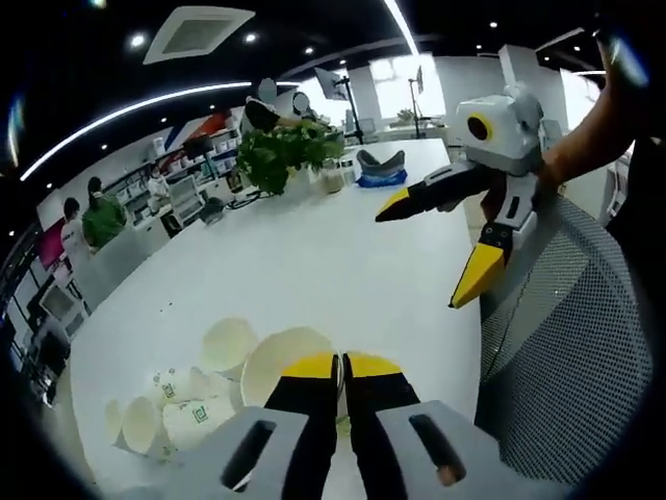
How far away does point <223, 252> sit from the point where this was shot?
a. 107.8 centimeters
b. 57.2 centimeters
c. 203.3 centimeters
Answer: b
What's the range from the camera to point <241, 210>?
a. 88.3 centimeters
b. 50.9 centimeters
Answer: a
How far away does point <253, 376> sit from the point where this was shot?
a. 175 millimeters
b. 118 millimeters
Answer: b
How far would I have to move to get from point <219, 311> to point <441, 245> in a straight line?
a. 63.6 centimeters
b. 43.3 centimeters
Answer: b
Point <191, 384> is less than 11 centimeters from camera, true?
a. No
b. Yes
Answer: a
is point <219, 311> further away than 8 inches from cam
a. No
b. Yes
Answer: b
